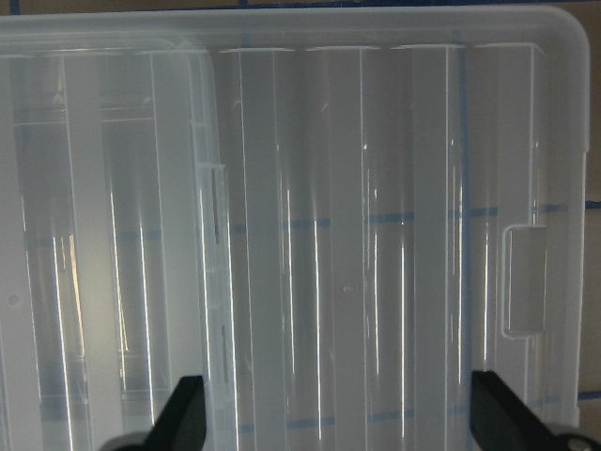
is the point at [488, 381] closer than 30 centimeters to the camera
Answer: yes
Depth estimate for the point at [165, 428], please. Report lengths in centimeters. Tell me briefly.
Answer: Maybe 11.2 centimeters.
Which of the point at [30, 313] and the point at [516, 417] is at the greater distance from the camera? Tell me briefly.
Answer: That would be the point at [30, 313].
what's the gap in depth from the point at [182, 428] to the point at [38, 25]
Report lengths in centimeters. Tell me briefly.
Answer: 16.4 centimeters, approximately.
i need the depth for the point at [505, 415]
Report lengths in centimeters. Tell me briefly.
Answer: About 12.0 centimeters from the camera.
